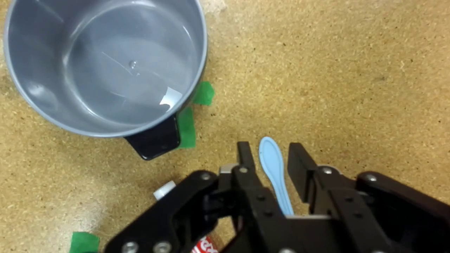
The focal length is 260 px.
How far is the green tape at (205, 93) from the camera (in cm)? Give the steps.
Actual size ~ 2.1 cm
Edge pixels: (201, 104), (208, 82)
Apparent size = sqrt((208 - 201)**2 + (104 - 82)**2) = 23 px
Depth = focal length * actual size / apparent size = 260 * 2.1 / 23 = 23.7 cm
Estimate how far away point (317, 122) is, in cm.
23.8
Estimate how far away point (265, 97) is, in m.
0.235
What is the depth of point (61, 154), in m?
0.216
